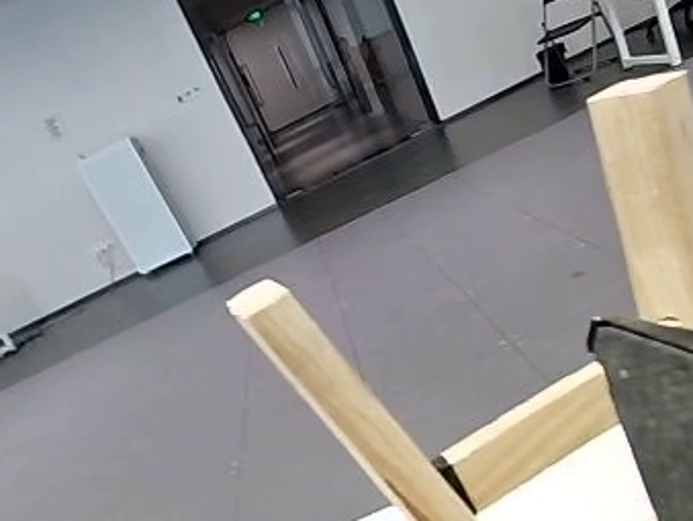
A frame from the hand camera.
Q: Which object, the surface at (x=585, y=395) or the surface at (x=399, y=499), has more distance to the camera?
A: the surface at (x=585, y=395)
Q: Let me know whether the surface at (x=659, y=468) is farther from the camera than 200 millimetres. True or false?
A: false
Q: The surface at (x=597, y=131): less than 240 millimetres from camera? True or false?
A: true
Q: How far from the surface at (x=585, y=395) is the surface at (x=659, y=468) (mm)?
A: 145 millimetres
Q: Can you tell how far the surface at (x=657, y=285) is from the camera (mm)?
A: 166 millimetres
